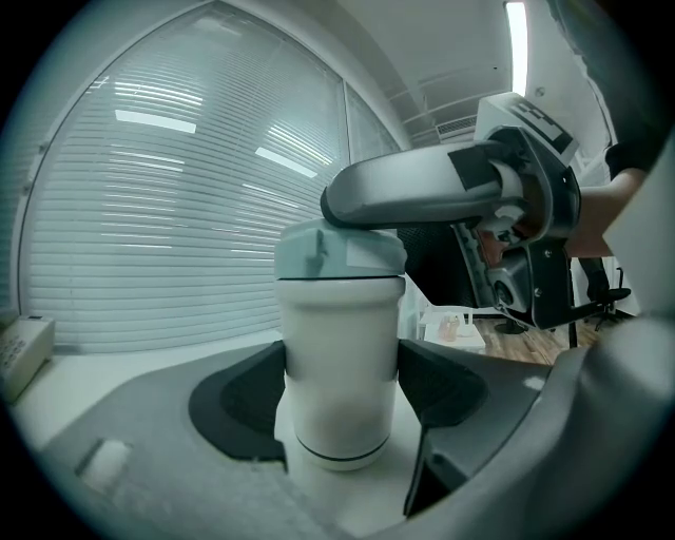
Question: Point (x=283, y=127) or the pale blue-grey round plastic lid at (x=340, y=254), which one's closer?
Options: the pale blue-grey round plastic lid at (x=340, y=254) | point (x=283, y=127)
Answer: the pale blue-grey round plastic lid at (x=340, y=254)

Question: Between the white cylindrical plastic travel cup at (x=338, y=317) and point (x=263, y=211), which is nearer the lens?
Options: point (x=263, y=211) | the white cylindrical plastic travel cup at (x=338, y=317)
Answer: the white cylindrical plastic travel cup at (x=338, y=317)

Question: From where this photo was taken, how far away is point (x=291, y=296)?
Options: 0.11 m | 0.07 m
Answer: 0.07 m

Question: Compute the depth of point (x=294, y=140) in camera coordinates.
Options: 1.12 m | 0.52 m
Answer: 0.52 m

